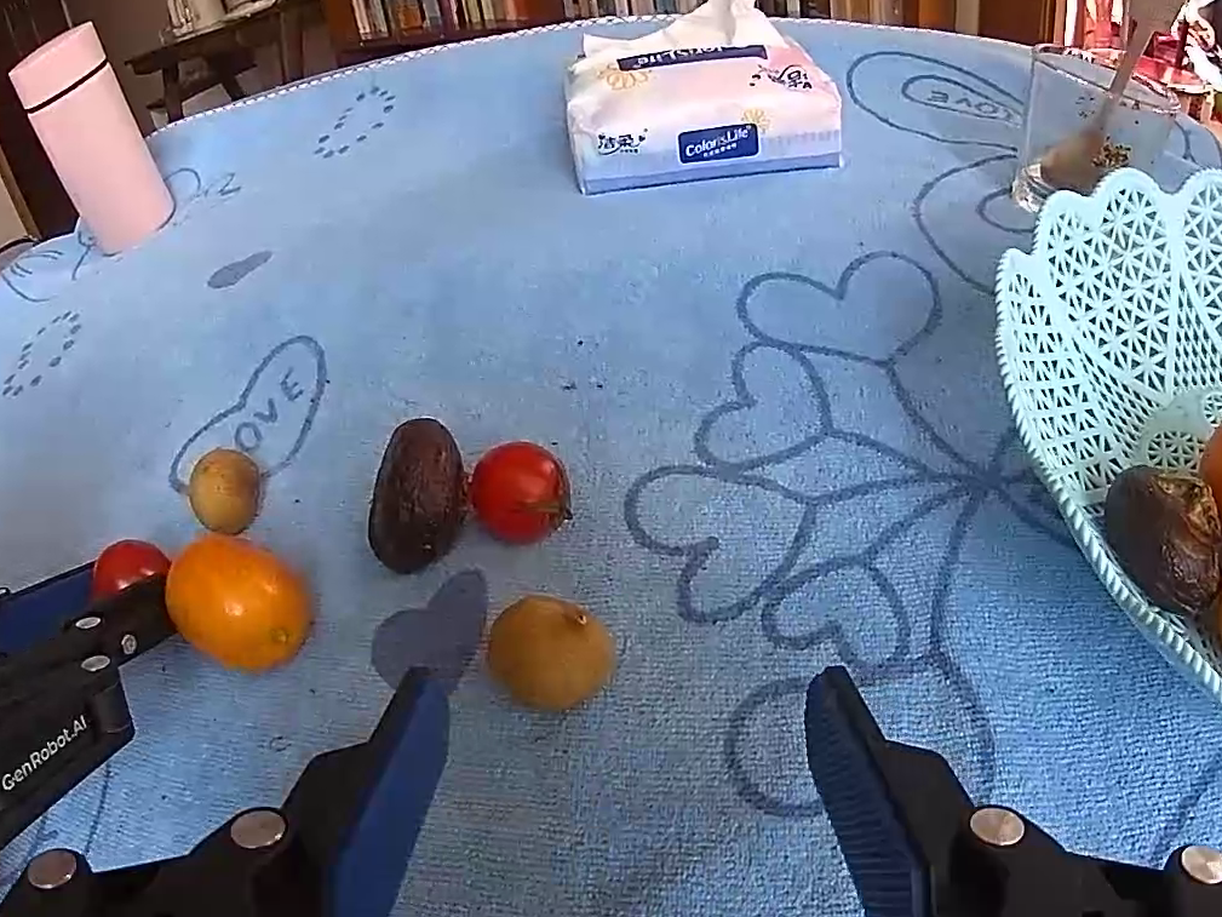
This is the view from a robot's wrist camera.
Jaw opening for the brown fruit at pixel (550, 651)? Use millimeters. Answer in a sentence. From the image, the width of the brown fruit at pixel (550, 651) is estimated at 30 millimeters.
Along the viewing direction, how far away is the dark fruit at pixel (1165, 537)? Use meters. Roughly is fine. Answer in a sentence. The camera is separated from the dark fruit at pixel (1165, 537) by 0.15 meters.
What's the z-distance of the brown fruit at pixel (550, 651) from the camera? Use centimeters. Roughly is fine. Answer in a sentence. The brown fruit at pixel (550, 651) sits 16 centimeters from the camera.
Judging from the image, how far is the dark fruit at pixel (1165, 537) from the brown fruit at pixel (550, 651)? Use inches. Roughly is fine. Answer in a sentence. The distance of the dark fruit at pixel (1165, 537) from the brown fruit at pixel (550, 651) is about 6 inches.
